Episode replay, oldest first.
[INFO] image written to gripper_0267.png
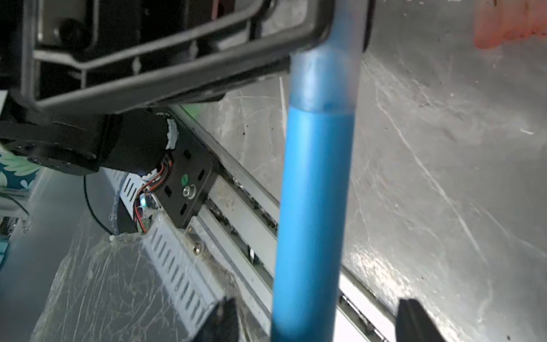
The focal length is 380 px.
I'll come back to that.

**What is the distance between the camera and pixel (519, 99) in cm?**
20.5 cm.

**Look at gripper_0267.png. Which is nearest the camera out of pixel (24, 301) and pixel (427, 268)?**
Pixel (427, 268).

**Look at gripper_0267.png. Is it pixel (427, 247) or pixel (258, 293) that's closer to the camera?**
Pixel (427, 247).

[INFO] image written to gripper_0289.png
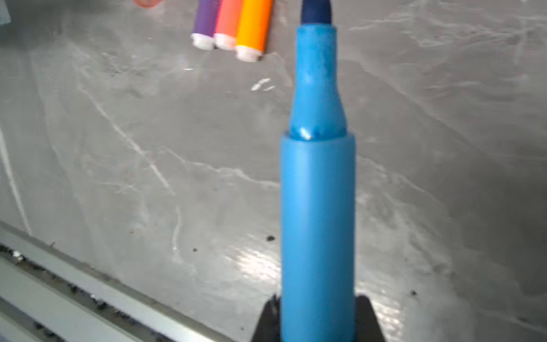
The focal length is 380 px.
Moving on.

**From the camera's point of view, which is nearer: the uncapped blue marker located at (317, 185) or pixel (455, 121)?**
The uncapped blue marker located at (317, 185).

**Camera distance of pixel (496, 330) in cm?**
15.6 cm.

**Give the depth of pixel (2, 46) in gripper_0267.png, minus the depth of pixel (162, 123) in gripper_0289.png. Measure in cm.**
-14.0 cm.

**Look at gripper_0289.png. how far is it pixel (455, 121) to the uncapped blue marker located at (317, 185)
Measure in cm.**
12.3 cm.

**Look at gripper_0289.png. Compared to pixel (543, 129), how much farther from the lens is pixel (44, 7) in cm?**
16.3 cm.

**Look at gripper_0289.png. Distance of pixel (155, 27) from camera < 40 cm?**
Yes.

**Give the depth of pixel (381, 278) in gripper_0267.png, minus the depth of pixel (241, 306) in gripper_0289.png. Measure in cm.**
3.7 cm.

